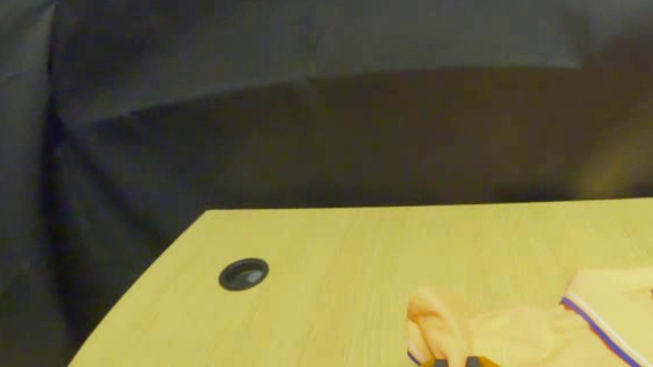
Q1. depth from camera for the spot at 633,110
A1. Looking through the camera, the spot at 633,110 is about 0.303 metres away.

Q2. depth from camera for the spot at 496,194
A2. Looking through the camera, the spot at 496,194 is about 0.406 metres away.

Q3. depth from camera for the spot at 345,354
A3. Looking through the camera, the spot at 345,354 is about 0.231 metres away.

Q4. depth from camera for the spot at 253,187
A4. Looking through the camera, the spot at 253,187 is about 0.526 metres away.

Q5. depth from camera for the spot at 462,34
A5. Looking through the camera, the spot at 462,34 is about 0.345 metres away.

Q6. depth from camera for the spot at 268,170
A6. Looking through the camera, the spot at 268,170 is about 0.503 metres away.

